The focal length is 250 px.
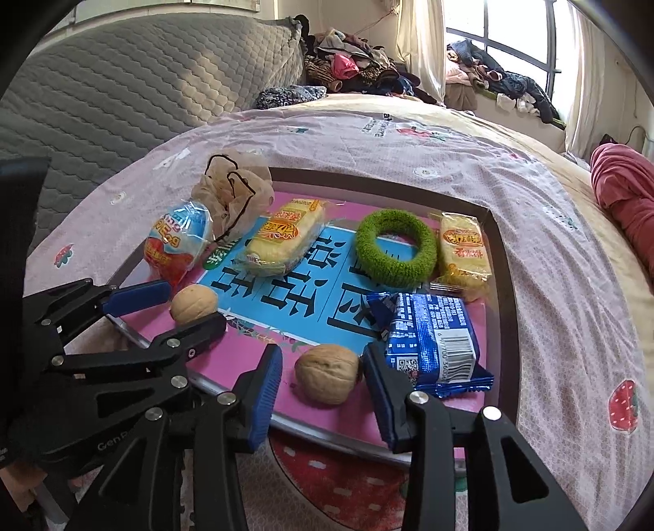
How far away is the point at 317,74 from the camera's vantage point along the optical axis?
3.680 ft

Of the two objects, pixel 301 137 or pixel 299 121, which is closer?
pixel 301 137

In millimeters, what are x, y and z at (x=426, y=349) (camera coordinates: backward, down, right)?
(-119, 33, 53)

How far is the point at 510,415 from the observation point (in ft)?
0.297

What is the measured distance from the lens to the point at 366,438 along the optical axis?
113 millimetres

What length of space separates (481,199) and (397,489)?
311mm

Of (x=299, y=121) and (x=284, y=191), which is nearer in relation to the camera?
(x=284, y=191)

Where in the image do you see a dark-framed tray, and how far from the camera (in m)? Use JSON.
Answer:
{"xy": [502, 286], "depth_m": 0.152}

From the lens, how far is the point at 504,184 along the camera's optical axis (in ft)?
0.954

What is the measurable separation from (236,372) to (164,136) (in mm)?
794

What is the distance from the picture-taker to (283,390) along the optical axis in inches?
5.26

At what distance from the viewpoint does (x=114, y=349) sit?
0.491 ft

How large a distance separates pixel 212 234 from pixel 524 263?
0.288 meters

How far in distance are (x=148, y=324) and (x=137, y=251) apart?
0.075 meters

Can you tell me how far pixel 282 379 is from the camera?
138mm

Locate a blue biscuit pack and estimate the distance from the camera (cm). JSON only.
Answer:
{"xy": [433, 339], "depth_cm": 12.3}

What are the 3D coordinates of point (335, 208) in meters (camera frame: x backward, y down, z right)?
(-0.246, -0.078, 0.011)

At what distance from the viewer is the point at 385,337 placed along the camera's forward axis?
0.494 feet

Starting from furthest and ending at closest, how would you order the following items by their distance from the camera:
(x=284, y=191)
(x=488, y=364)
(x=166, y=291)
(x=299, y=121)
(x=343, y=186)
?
1. (x=299, y=121)
2. (x=284, y=191)
3. (x=343, y=186)
4. (x=166, y=291)
5. (x=488, y=364)
